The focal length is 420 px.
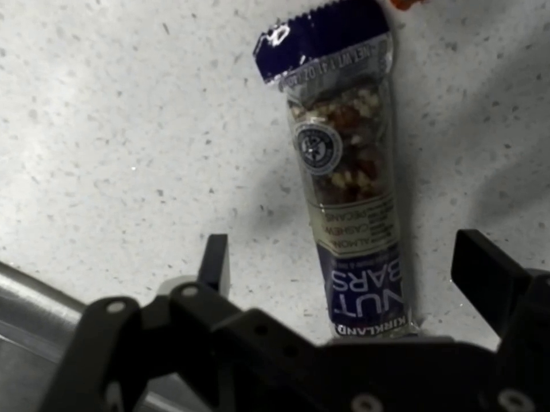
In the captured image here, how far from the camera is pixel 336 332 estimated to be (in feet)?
0.657

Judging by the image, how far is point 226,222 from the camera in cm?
18.1

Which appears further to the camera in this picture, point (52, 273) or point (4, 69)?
point (52, 273)

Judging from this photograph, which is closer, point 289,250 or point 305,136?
point 305,136

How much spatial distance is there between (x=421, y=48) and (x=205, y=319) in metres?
0.119

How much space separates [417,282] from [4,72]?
192 millimetres

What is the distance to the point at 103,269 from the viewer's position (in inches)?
7.56

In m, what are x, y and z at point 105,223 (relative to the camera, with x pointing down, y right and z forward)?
(0.008, -0.074, 0.181)

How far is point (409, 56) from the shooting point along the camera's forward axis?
0.495ft

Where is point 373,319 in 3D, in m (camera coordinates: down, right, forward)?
(0.049, 0.042, 0.181)

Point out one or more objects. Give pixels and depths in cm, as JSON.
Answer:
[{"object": "nut bar", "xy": [353, 188], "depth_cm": 15.4}]

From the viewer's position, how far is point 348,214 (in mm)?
157

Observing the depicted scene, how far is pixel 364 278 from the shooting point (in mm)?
170

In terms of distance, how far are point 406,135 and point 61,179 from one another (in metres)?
0.141

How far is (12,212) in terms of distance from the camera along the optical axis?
178 mm

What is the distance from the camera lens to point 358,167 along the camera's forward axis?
151 mm

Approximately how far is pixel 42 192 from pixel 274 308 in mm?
116

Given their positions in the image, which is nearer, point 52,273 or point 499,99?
point 499,99
